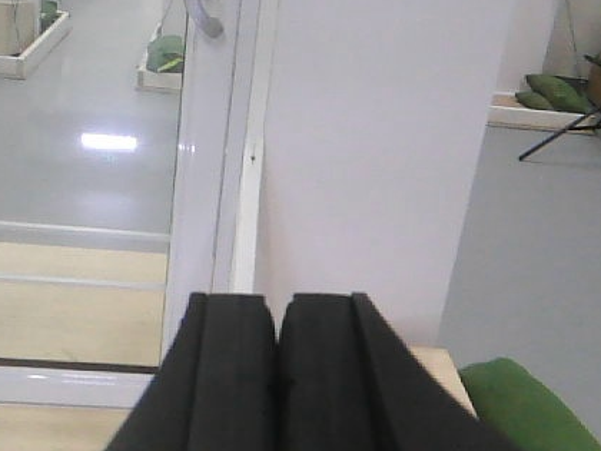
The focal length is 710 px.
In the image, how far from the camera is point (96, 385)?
54.36 inches

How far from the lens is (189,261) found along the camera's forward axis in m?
1.281

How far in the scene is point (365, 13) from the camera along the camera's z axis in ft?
3.695

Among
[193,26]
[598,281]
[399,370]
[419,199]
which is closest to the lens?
[399,370]

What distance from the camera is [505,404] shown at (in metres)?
1.506

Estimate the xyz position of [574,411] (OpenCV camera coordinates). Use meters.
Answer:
(0.587, 0.395, 1.611)

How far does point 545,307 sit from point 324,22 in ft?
3.946

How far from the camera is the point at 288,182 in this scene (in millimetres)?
1232

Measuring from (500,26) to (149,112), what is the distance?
58.6 centimetres

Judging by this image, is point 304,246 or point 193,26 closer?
point 193,26

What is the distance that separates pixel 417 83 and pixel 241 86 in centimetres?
29.2

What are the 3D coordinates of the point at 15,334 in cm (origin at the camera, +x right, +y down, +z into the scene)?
(-53.1, 20.1, 134.8)

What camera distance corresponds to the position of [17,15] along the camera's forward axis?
108.6 cm

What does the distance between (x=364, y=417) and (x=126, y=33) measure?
1116mm

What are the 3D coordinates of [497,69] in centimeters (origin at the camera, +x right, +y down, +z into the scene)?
(31.4, -24.9, 113.1)

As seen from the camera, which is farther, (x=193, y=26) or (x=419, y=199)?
(x=419, y=199)

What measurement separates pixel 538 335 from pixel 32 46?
138.9 cm

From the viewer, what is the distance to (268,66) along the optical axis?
115.1 centimetres

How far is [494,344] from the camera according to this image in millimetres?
1804

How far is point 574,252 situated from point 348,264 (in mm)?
1288

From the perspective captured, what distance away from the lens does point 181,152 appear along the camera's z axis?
1190 mm

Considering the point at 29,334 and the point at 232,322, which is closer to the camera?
the point at 232,322

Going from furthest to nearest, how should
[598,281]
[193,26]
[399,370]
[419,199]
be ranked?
[598,281] → [419,199] → [193,26] → [399,370]
